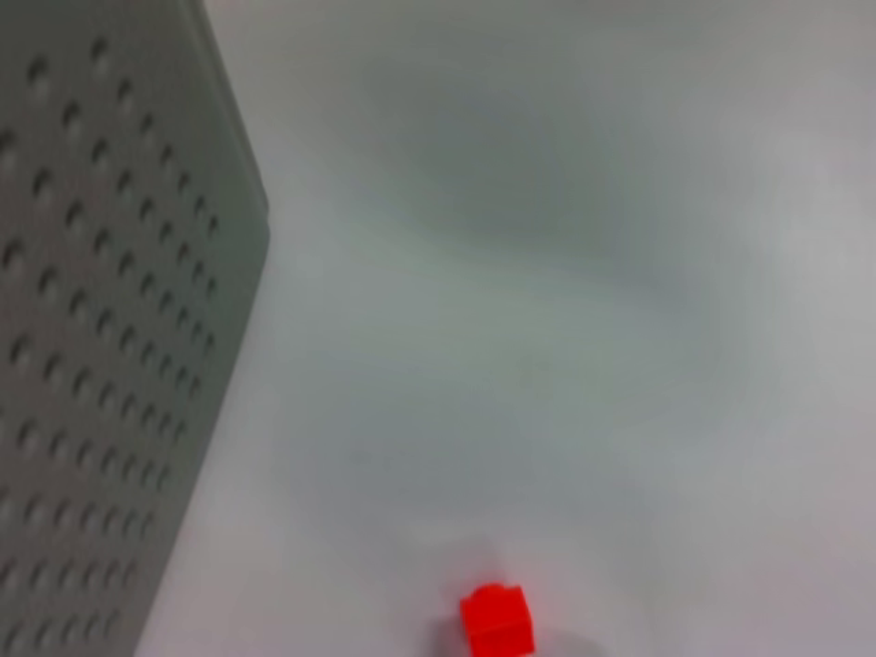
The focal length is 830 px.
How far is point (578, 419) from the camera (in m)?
0.22
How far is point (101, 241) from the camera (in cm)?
12.7
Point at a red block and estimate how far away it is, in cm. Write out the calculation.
Location: (497, 622)
Edge pixels: (464, 628), (528, 615)
Span in the image = sqrt((528 - 464)**2 + (628 - 615)**2) = 65 px
Actual span ~ 1.5 cm
Distance = focal length * actual span / span in the image = 830 * 1.5 / 65 = 19.2 cm
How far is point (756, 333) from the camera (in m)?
0.23
